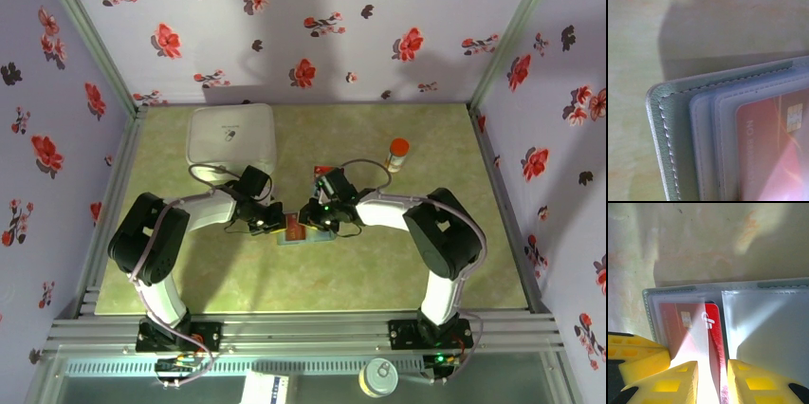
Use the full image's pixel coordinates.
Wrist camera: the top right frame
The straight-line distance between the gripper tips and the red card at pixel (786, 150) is 27 mm.
